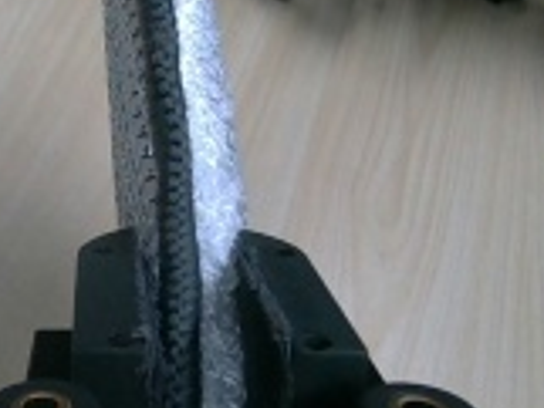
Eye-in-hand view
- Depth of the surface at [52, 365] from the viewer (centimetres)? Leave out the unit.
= 8.5
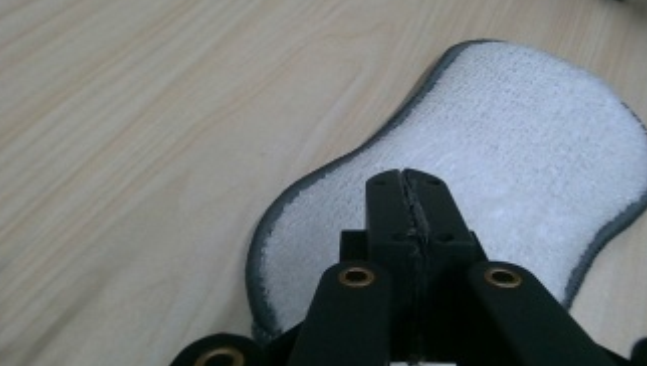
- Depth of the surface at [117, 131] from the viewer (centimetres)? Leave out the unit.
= 17.0
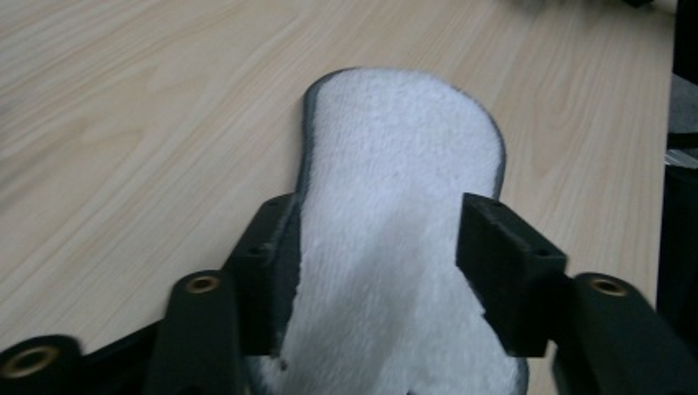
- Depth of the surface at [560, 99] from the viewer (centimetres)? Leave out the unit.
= 22.1
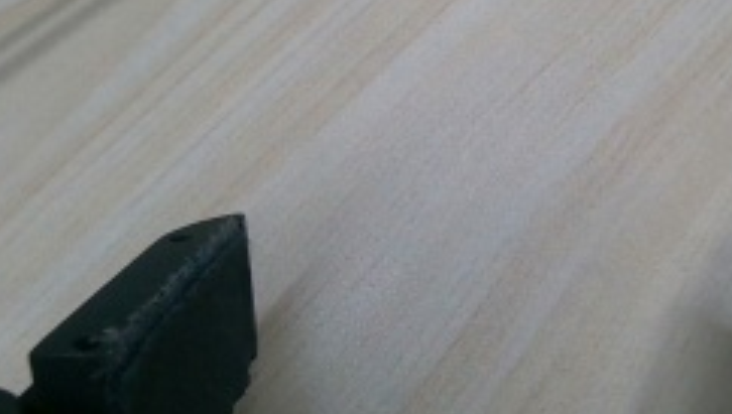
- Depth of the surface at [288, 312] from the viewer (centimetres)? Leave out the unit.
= 11.0
